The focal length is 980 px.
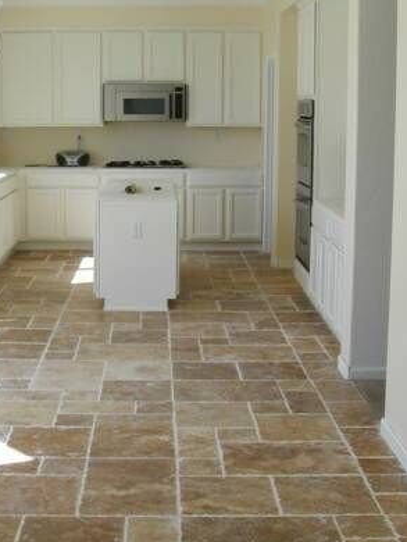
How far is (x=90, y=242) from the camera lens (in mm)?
10602

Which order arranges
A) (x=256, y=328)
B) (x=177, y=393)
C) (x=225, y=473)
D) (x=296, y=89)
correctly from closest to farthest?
(x=225, y=473) < (x=177, y=393) < (x=256, y=328) < (x=296, y=89)

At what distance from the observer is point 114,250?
25.2ft

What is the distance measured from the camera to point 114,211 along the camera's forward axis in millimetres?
7649

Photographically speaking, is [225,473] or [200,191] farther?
[200,191]

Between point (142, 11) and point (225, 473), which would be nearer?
point (225, 473)

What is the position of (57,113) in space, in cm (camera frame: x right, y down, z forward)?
(-156, -169, 1045)

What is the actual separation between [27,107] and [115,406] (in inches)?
230

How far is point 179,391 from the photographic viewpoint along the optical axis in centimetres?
562

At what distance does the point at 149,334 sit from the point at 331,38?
8.80 feet

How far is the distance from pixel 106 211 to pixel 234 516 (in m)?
4.07

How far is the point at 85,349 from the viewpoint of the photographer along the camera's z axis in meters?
6.49

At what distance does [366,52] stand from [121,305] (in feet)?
10.2

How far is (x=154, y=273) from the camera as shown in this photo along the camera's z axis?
7.72 metres

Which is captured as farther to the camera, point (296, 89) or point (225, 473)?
point (296, 89)

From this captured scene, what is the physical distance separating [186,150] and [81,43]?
5.46ft

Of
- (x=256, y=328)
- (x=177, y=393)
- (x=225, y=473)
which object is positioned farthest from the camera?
(x=256, y=328)

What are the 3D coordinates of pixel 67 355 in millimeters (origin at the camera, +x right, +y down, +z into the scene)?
(-882, 544, 6343)

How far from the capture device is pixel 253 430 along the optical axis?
4971 mm

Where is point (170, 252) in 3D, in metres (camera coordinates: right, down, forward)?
(-0.26, -0.15, 7.72)

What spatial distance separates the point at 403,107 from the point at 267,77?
587 centimetres

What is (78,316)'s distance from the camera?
7.46m

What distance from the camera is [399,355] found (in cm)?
457
